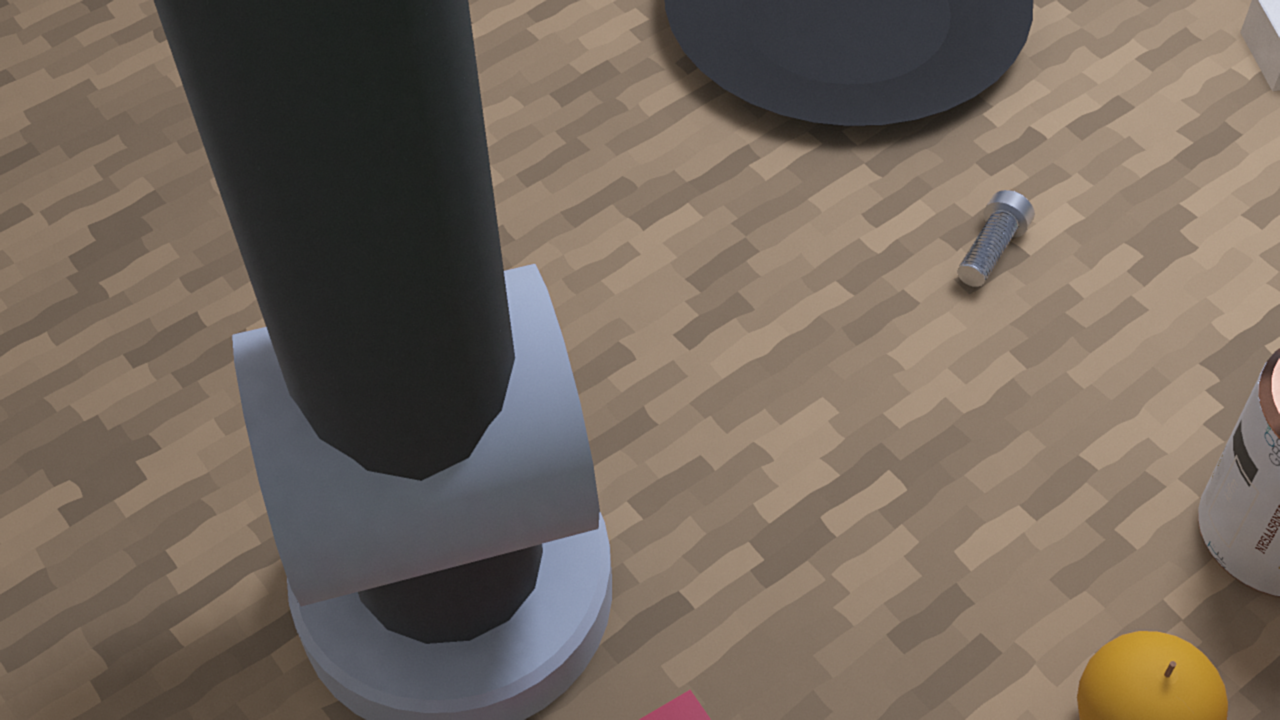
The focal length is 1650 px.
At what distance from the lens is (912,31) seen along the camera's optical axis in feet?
3.19

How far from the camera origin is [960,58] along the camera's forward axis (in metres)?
0.95

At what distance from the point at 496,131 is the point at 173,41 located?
49.6cm

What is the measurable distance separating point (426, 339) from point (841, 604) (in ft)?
0.97

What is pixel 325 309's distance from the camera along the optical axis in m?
0.51

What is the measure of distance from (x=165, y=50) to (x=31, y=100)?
0.08 m

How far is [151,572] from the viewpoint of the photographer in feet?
2.54

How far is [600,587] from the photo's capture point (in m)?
0.73

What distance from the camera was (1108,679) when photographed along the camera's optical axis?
67.9 cm

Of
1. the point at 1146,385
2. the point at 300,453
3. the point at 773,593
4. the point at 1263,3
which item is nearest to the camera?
the point at 300,453

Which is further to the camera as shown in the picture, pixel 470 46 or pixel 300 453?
pixel 300 453

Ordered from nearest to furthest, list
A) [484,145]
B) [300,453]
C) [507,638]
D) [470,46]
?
[470,46]
[484,145]
[300,453]
[507,638]

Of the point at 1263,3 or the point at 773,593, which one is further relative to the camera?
the point at 1263,3

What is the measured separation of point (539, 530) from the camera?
2.075 ft

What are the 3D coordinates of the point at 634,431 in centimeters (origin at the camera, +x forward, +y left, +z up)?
(81.4, 0.3, -3.5)

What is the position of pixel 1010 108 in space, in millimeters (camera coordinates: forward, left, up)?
(938, -210, 143)

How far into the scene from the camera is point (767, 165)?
91.6 centimetres

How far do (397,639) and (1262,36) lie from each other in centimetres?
59.8

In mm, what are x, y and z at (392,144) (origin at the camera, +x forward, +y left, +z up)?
(458, 69, 60)

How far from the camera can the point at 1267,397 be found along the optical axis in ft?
2.25

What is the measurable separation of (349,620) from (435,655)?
42mm

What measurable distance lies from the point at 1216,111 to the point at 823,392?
0.30 metres

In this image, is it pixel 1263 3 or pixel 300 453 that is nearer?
pixel 300 453
